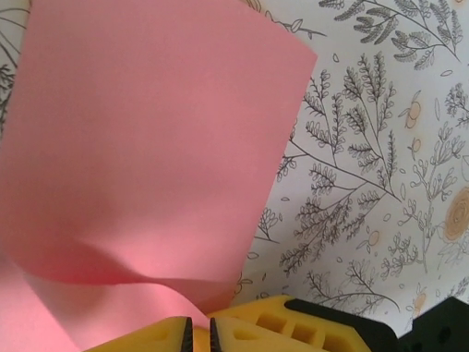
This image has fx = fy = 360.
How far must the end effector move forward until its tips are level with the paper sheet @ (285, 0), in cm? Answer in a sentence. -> Along where the gripper points, the separation between its tips and the paper sheet @ (285, 0) is 7.4 cm.
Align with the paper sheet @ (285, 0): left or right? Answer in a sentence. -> Relative to the end effector, the paper sheet @ (285, 0) falls on the right.
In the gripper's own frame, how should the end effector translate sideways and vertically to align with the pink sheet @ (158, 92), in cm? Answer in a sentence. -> To center the pink sheet @ (158, 92) on the tool axis, the gripper moves 1.3 cm to the left and 5.3 cm up.
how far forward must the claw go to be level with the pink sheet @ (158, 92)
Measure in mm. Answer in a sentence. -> The approach depth from the fingertips to the pink sheet @ (158, 92) is about 45 mm.
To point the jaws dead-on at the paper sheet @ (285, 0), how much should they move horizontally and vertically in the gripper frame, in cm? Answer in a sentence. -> To center the paper sheet @ (285, 0) on the tool axis, the gripper moves 3.0 cm to the right and 8.0 cm up.
